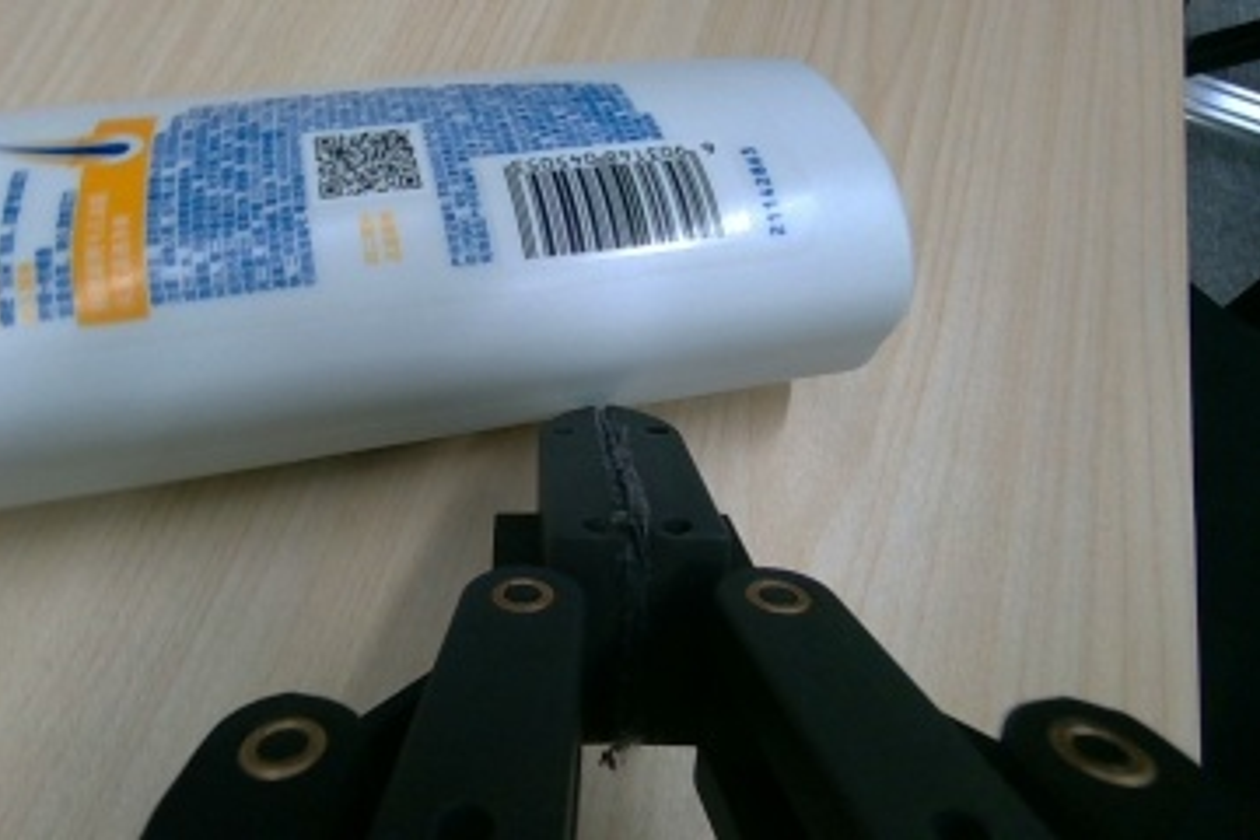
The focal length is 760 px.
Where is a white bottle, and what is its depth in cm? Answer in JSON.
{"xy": [141, 292], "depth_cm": 8.6}
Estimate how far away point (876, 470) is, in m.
0.131
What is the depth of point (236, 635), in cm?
11.0
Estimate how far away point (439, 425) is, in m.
0.106
